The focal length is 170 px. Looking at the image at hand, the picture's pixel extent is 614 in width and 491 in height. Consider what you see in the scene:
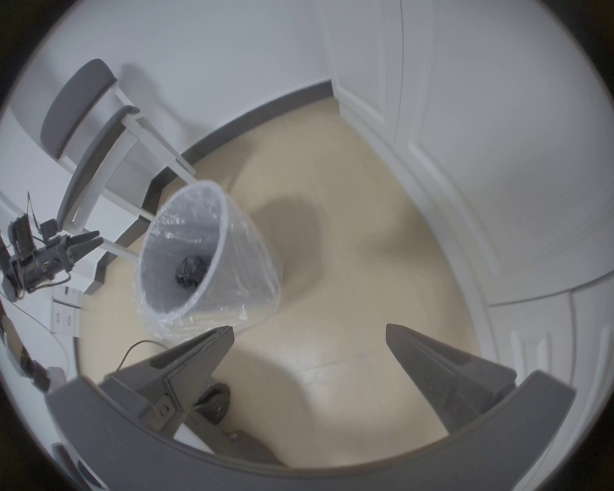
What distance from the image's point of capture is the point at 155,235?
0.834 feet

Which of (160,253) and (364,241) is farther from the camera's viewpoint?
(364,241)

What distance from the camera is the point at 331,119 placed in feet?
1.921

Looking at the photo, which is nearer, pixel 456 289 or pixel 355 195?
pixel 456 289

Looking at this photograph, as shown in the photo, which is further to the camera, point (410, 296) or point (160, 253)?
point (410, 296)

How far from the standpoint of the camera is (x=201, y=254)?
0.315 m

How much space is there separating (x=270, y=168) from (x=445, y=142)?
1.735ft

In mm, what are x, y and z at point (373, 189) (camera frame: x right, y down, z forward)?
(186, -159, 430)

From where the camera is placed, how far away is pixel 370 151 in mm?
479

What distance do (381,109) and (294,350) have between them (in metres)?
0.603

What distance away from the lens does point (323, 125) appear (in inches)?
22.99

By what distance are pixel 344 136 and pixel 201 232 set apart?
56.0cm

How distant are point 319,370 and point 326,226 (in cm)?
34.4

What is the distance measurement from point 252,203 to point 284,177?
5.41 inches

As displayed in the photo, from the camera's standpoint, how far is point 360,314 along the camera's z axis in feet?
1.101

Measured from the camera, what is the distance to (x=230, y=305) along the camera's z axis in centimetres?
21.3

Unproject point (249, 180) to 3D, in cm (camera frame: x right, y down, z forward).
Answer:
(-21.2, -24.3, 56.6)

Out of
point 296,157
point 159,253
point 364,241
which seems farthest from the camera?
point 296,157

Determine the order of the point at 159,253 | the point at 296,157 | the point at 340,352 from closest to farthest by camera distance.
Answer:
1. the point at 159,253
2. the point at 340,352
3. the point at 296,157

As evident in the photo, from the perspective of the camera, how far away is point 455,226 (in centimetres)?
24.1

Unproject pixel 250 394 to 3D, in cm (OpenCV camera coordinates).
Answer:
(-14.1, 36.8, 31.3)

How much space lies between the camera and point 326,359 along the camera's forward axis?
318 millimetres

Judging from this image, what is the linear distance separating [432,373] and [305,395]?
379 millimetres
